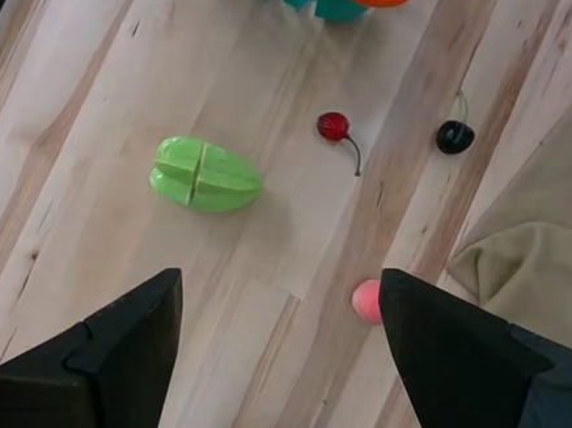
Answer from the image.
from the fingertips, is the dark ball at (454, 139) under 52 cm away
Yes
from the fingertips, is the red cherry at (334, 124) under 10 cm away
No
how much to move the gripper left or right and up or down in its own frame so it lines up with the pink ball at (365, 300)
Right: 7.1 cm; down: 10.5 cm
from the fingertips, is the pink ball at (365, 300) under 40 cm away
Yes
